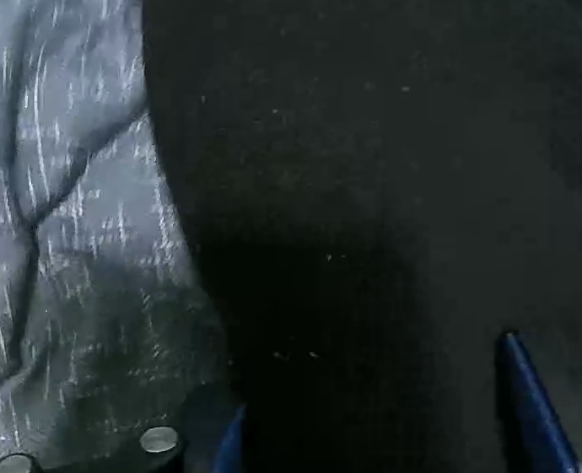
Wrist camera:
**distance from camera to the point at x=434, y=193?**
The distance between the lens and the point at x=434, y=193 is 0.137 m.

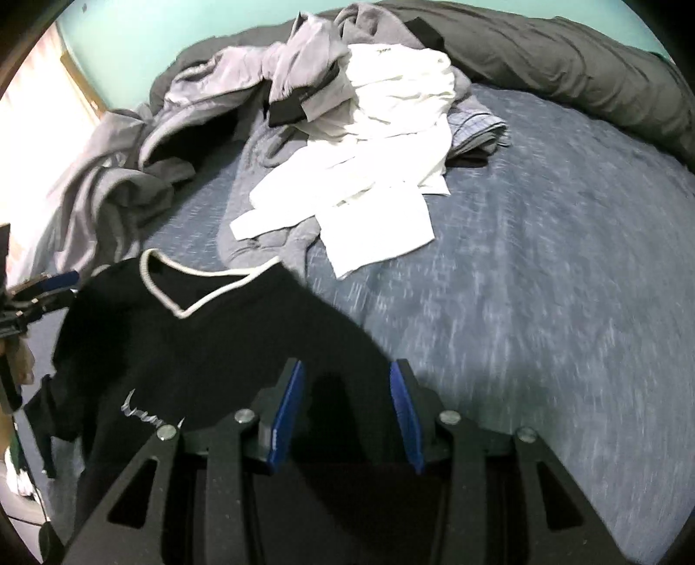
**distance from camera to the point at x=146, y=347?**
The distance between the lens and the point at x=146, y=347 is 0.199 m.

